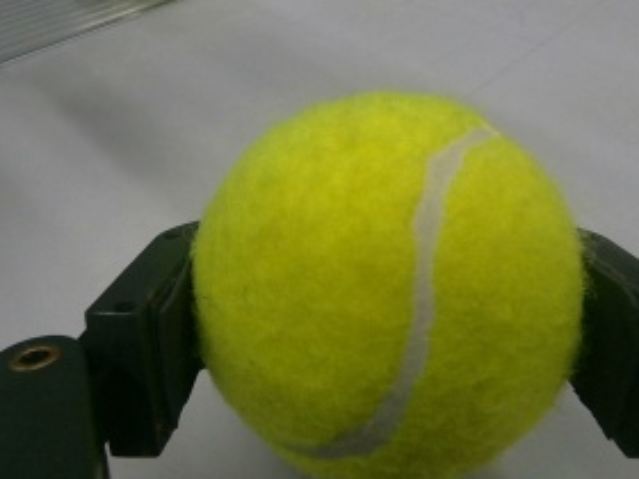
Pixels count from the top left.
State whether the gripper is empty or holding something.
Holding something

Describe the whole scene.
A fuzzy yellow-green tennis ball with a pale curved seam sits between two dark gripper jaws. Behind it is a plain, light grey surface, with a ridged strip in the top left corner.

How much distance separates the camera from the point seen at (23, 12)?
28.7 centimeters

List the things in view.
Tennis ball, dark gripper jaws, grey surface, ridged strip

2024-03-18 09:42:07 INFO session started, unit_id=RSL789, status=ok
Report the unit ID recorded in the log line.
The unit ID is RSL789.

